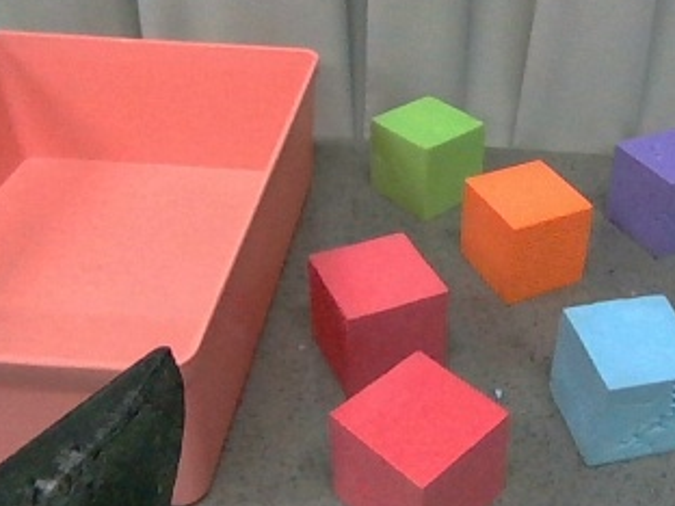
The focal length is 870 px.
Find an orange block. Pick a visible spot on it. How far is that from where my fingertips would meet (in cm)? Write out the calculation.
Where the fingertips would meet: pixel (544, 381), depth ≈ 10.2 cm
Orange block: pixel (526, 232), depth ≈ 52.7 cm
Ahead = object depth - fingertip depth = 52.7 - 10.2 = 42.5 cm
Right of the fingertips ≈ 3.2 cm
Down from the fingertips ≈ -1.4 cm
Distance = sqrt(ahead^2 + right^2 + down^2) = sqrt(42.5^2 + 3.2^2 + (-1.4)^2) = 42.6 cm
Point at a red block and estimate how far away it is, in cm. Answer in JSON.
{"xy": [418, 450], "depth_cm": 37.6}
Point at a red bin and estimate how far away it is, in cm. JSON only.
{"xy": [247, 321], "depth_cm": 46.7}
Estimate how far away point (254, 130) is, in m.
0.652
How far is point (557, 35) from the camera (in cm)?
66.0
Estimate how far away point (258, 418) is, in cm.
46.4
